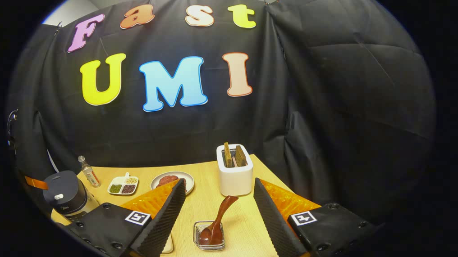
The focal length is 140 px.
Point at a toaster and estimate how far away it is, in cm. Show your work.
Position in the image: (235, 175)
Endpoints: (218, 171), (252, 168)
Span in pixels = sqrt((252 - 218)^2 + (171 - 168)^2) = 34 px
Physical span ≈ 11.7 cm
Distance = focal length * physical span / span in pixels = 140 * 11.7 / 34 = 48.2 cm
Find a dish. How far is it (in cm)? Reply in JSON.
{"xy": [123, 185], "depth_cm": 52.1}
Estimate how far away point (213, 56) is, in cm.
76.5
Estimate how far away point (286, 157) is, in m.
0.888
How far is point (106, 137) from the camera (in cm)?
66.9
